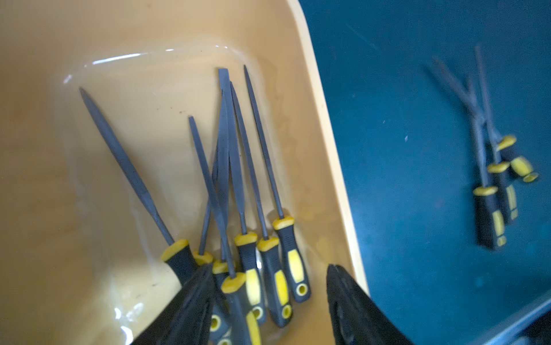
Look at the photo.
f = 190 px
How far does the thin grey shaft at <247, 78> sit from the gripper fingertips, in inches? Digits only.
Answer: 5.1
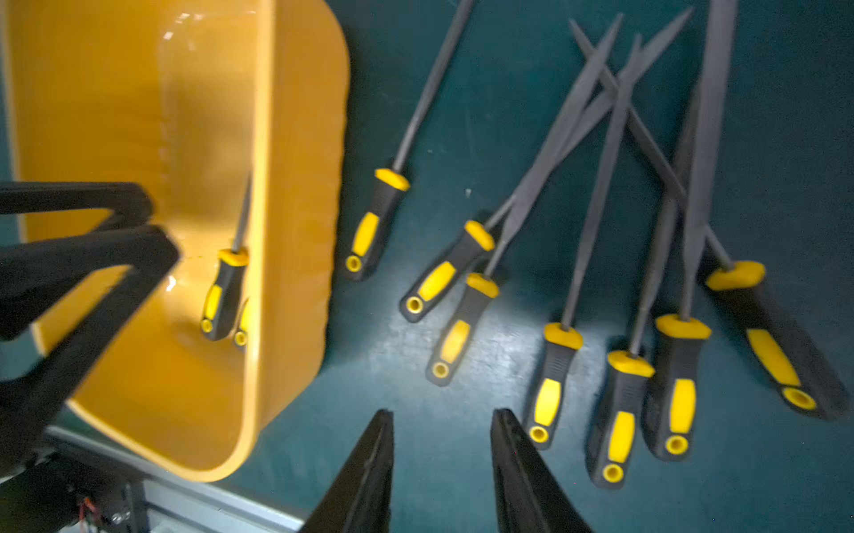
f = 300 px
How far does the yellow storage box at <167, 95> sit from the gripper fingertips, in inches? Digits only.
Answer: 10.4
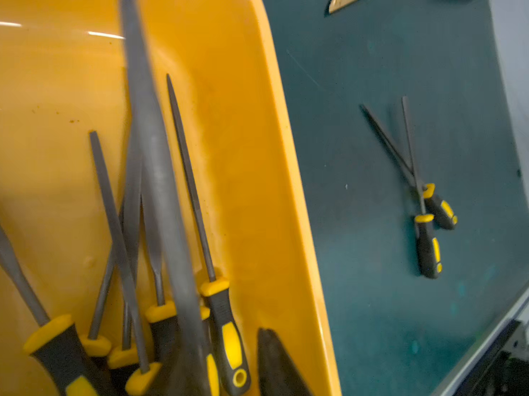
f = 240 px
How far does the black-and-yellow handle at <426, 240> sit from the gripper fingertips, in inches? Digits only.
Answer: 9.6
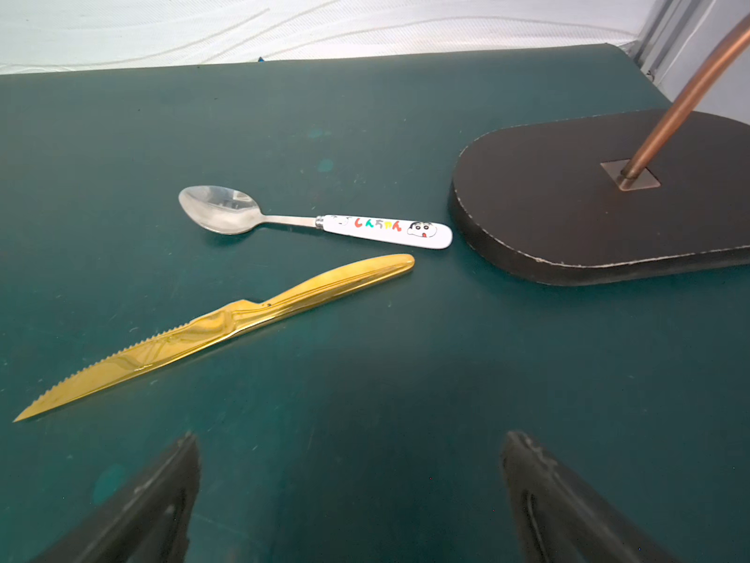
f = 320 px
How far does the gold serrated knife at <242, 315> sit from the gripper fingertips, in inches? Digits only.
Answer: 4.6
